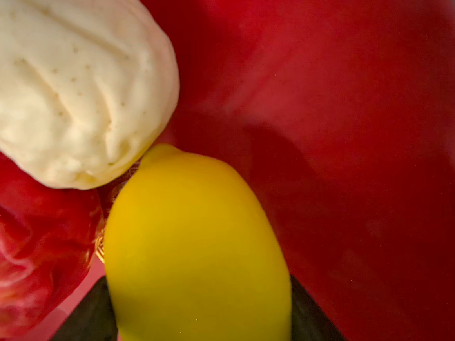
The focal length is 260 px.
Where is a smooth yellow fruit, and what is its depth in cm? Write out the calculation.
Position in the image: (199, 275)
Endpoints: (105, 259), (283, 259)
Apparent span = 283 − 105 = 178 px
Actual span ≈ 5.3 cm
Depth = focal length × actual span ÷ apparent span = 260 × 5.3 ÷ 178 = 7.7 cm
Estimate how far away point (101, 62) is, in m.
0.061
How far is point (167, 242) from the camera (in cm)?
7.3
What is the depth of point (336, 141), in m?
0.095
